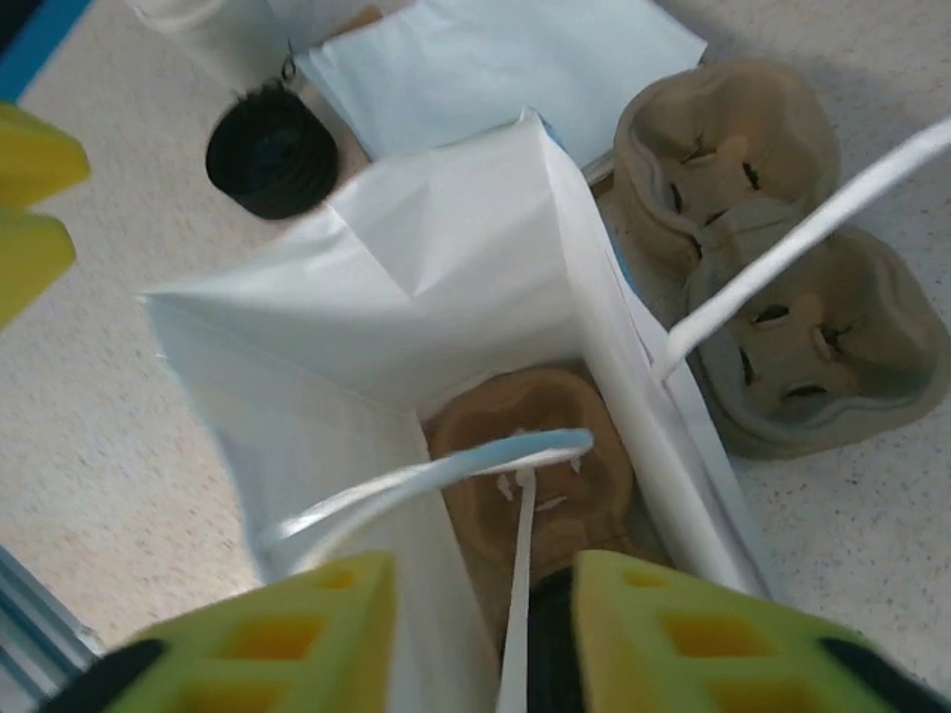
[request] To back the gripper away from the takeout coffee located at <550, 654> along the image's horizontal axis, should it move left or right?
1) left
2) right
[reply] 1
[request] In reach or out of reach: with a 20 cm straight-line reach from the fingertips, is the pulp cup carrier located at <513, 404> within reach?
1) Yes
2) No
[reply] 2
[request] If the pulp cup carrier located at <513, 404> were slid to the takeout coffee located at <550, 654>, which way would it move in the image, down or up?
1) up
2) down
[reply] 2
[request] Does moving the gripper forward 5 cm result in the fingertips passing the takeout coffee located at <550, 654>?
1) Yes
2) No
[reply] 2
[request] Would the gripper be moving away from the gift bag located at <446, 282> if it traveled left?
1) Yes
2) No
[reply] 2
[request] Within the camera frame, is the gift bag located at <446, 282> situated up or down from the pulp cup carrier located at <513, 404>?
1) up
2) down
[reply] 1
